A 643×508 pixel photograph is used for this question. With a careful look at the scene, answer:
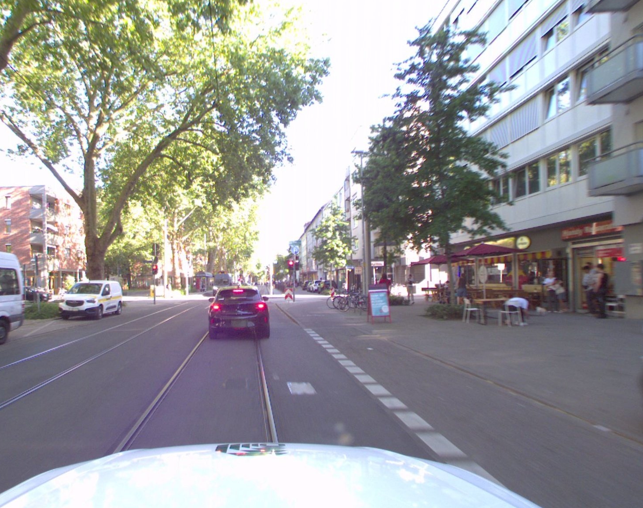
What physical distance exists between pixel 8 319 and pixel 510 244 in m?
22.2

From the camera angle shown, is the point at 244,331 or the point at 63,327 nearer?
the point at 244,331

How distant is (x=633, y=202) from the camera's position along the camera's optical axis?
14854 millimetres

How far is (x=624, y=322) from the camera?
45.6 feet

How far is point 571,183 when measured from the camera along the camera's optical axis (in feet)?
58.5

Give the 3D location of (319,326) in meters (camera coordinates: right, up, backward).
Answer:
(-0.21, -2.46, -14.62)

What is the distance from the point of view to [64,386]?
5.73 meters

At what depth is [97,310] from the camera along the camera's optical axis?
17.6 m

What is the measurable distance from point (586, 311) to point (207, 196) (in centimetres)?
2252

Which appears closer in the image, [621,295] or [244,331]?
[244,331]

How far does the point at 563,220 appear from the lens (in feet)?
60.6

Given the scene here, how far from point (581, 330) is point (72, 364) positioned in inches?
486

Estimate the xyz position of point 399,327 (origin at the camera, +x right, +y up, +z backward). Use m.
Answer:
(2.28, -2.33, -14.11)

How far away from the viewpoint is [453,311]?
1658 cm

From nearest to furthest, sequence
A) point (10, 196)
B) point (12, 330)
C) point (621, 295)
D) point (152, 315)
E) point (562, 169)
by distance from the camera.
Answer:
point (12, 330) → point (621, 295) → point (562, 169) → point (152, 315) → point (10, 196)

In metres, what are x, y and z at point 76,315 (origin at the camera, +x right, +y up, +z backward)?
(-10.96, -2.67, -17.17)

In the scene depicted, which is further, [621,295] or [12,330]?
[621,295]

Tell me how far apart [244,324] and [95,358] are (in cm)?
385

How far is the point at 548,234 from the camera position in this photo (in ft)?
68.1

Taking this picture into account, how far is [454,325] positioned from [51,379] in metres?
11.5

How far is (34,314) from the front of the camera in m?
17.1

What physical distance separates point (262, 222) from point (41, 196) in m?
37.2

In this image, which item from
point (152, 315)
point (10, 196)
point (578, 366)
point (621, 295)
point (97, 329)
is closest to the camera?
point (578, 366)
